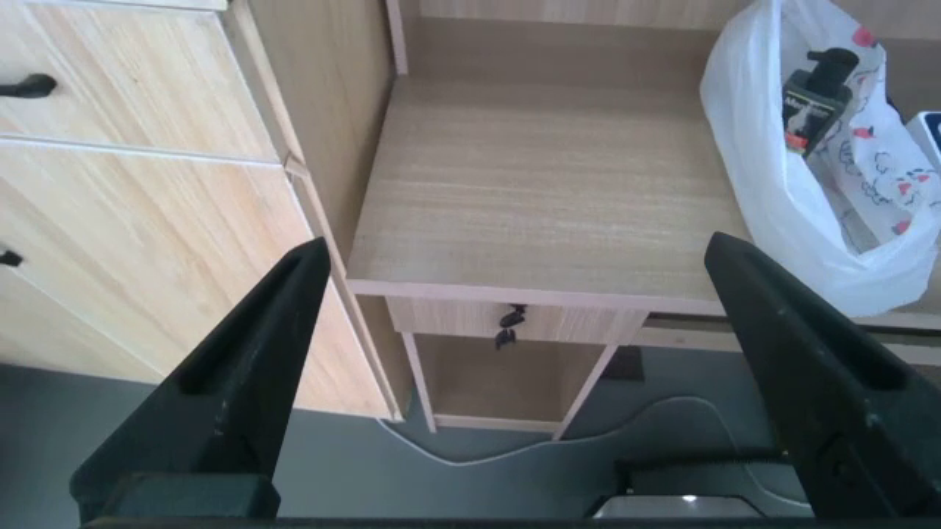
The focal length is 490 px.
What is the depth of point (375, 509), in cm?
101.7
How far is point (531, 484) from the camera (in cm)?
104.1
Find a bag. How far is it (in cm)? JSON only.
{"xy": [868, 162], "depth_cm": 48.3}
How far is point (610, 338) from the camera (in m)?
0.587
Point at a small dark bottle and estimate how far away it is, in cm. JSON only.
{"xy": [818, 96], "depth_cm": 49.2}
